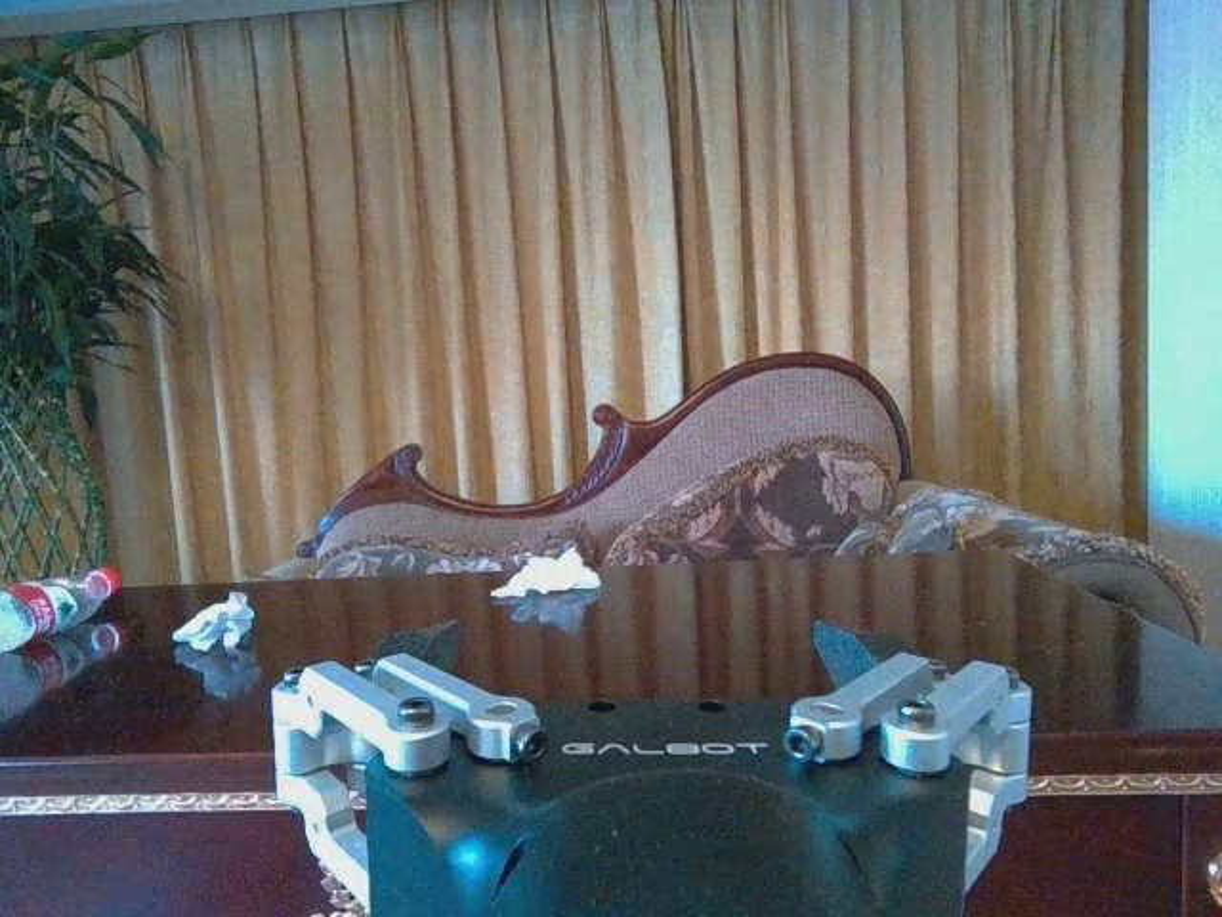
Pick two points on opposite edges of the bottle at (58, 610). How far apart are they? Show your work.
Real span: about 5.3 cm
Opposite edges: (47, 580), (65, 628)
Span in pixels = sqrt((65 - 47)^2 + (628 - 580)^2) = 51 px
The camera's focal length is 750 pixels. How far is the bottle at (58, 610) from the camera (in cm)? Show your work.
Depth = focal length * real span / span in pixels = 750 * 5.3 / 51 = 77.9 cm
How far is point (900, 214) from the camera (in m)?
2.50
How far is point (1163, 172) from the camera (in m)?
2.00
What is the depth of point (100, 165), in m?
2.12
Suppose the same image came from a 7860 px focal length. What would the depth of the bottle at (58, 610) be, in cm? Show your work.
Depth = focal length * real span / span in pixels = 7860 * 5.3 / 51 = 816.8 cm
